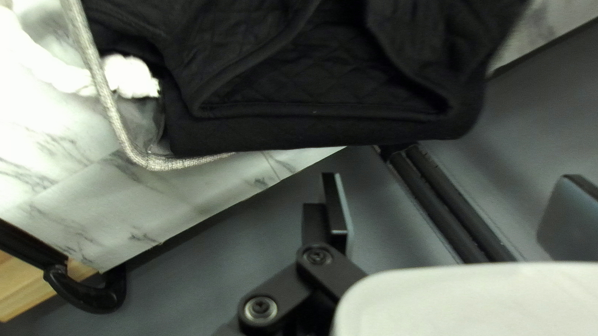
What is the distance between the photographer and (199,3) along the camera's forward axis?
19.2 centimetres

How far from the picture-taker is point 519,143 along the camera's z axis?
0.453 meters

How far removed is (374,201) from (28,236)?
412 mm

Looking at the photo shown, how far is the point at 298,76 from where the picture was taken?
0.811 feet

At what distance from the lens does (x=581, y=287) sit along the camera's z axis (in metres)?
0.075

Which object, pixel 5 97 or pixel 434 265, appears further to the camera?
pixel 434 265

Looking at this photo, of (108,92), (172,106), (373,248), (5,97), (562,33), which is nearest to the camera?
(108,92)

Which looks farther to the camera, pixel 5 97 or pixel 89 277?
pixel 89 277

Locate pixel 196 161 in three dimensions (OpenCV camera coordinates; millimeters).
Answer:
(-77, -5, 285)

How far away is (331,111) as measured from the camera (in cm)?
25.9

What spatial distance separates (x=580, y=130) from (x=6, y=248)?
653mm

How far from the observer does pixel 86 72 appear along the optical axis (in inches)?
9.43

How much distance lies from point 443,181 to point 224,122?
0.990ft

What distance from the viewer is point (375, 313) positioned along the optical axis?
0.233 feet

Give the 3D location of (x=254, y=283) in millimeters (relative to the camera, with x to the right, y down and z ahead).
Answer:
(-57, 146, 473)

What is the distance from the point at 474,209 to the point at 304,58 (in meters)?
0.286

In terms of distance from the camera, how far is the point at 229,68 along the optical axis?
0.718 ft

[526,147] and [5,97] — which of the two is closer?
[5,97]

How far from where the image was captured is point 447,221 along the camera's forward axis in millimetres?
424

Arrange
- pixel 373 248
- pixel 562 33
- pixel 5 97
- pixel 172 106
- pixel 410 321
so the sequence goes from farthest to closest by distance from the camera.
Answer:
1. pixel 562 33
2. pixel 373 248
3. pixel 5 97
4. pixel 172 106
5. pixel 410 321

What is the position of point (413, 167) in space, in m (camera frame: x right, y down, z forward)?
(0.144, -0.001, 0.484)

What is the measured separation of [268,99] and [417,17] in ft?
0.358

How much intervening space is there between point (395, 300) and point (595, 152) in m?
0.455
